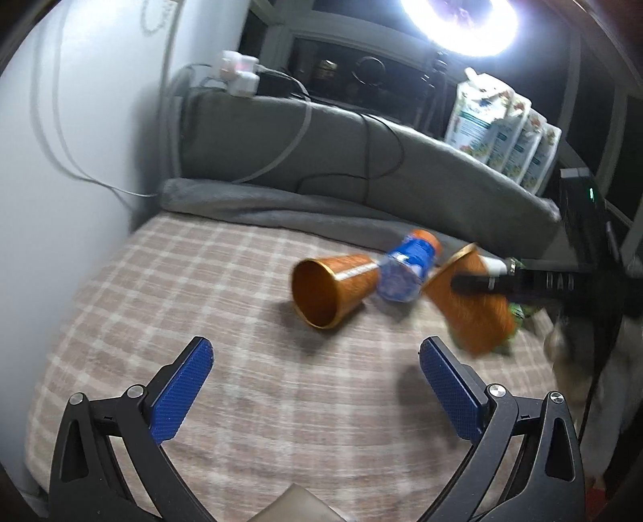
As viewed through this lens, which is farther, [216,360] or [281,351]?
[281,351]

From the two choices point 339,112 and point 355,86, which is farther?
point 355,86

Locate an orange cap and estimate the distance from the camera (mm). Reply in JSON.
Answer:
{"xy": [426, 239], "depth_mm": 339}

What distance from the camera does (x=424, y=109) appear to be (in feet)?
1.203

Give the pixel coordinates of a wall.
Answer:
[60,181]

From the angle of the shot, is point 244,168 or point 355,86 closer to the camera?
point 244,168

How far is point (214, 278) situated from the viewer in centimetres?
27.1

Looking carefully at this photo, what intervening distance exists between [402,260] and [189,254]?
26.4 centimetres

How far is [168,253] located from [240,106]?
24.3 cm

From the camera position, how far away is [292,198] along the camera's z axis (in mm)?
370

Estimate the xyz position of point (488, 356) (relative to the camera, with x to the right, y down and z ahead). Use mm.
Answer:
(234, 123, 264)

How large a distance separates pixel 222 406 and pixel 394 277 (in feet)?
0.760

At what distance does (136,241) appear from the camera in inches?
11.20

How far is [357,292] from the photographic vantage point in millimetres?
242

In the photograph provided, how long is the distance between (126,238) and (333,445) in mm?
430

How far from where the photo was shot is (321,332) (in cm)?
25.1

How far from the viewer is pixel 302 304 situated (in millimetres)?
269

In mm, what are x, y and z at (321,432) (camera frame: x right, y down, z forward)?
(3, 133, 167)

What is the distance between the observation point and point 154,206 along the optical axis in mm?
398
